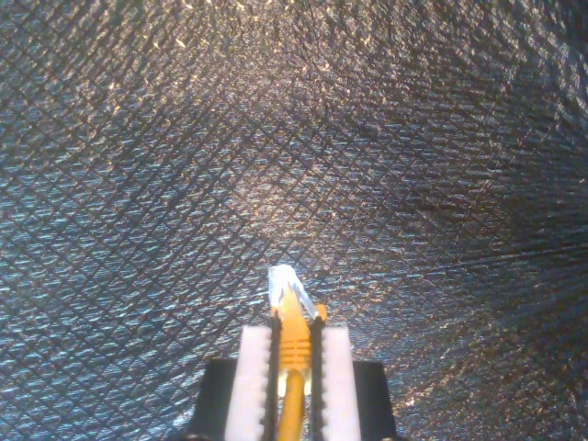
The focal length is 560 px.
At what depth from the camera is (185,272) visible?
0.978ft

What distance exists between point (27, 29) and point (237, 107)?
0.11 meters

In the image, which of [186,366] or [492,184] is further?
[492,184]

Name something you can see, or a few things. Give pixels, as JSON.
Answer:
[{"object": "clear plug", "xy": [283, 280]}, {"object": "cable", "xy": [292, 387]}]

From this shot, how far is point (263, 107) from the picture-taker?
305 millimetres

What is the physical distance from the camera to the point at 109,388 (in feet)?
0.95

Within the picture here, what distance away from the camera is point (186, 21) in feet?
0.98

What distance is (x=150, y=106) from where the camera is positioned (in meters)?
0.30

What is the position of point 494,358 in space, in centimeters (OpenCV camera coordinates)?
(10.9, 7.9, 31.7)

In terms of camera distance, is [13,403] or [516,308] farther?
[516,308]

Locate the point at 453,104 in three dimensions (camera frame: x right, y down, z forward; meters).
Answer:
(0.087, -0.065, 0.321)

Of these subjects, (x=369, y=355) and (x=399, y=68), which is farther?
(x=399, y=68)

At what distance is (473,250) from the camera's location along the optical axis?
1.049 feet

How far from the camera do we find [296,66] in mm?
307

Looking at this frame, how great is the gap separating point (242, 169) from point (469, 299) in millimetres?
147

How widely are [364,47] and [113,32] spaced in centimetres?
13.4

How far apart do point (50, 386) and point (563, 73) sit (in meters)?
0.33

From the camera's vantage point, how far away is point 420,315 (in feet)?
1.03
